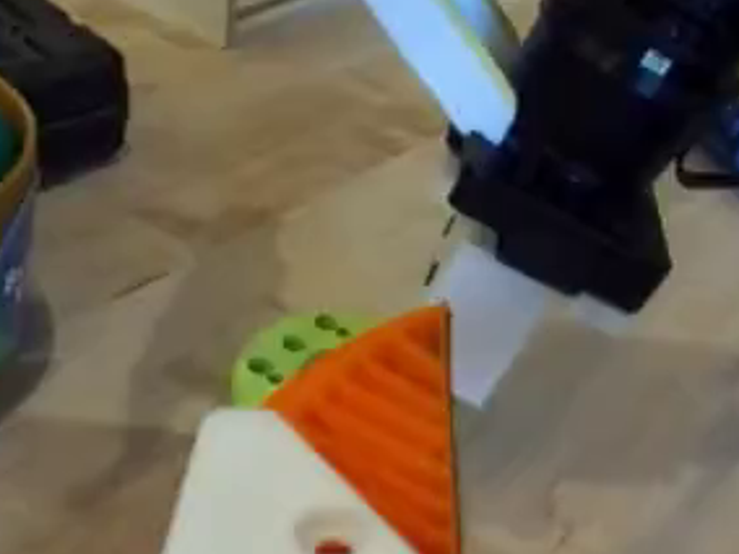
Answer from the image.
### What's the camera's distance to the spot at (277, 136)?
54.2 centimeters.

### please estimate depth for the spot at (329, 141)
54.7 centimeters.

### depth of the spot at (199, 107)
55.4 centimeters.

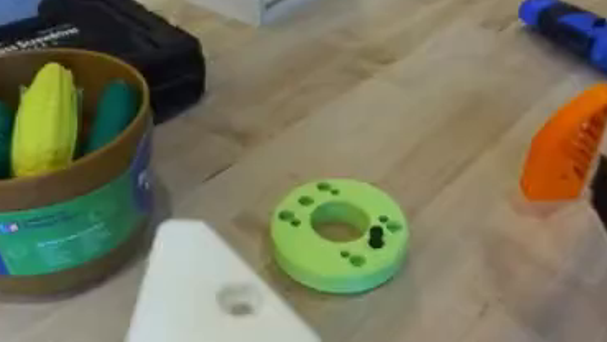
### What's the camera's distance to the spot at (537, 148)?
41.0 centimeters.

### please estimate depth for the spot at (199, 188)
43.3 centimeters.

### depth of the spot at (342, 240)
39.1 centimeters.

